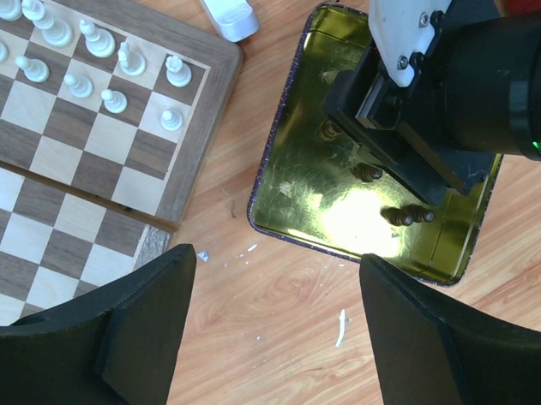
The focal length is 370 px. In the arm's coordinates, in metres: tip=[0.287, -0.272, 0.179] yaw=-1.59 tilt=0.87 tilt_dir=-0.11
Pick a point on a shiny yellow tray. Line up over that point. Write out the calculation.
Shiny yellow tray: pixel (315, 207)
Spot straight below the gripper: (260, 234)
Error right in the image ≈ 0.049 m
Error up in the image ≈ 0.020 m
Image right, in the arm's axes = (cos(yaw), sin(yaw)) = (cos(-1.59), sin(-1.59)) = (-0.019, -1.000)
Image up, in the arm's axes = (-sin(yaw), cos(yaw)) = (1.000, -0.019)
Move = error right · image right + error up · image up = 0.049 · (-0.019, -1.000) + 0.020 · (1.000, -0.019) = (0.019, -0.049) m
New position = tip + move = (0.287, -0.272) + (0.019, -0.049) = (0.306, -0.321) m
Length of the move = √(0.019² + (-0.049)²) = 0.053 m
Lined up already (within 0.02 m)? 0.053 ≥ 0.02, so no
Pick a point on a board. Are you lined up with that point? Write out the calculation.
Board: pixel (108, 154)
Spot straight below the gripper: (260, 234)
Error right in the image ≈ -0.113 m
Error up in the image ≈ 0.056 m
Image right, in the arm's axes = (cos(yaw), sin(yaw)) = (cos(-1.59), sin(-1.59)) = (-0.019, -1.000)
Image up, in the arm's axes = (-sin(yaw), cos(yaw)) = (1.000, -0.019)
Move = error right · image right + error up · image up = -0.113 · (-0.019, -1.000) + 0.056 · (1.000, -0.019) = (0.058, 0.112) m
New position = tip + move = (0.287, -0.272) + (0.058, 0.112) = (0.345, -0.160) m
Length of the move = √(0.058² + 0.112²) = 0.126 m
Lined up (within 0.02 m)? 0.126 ≥ 0.02, so no
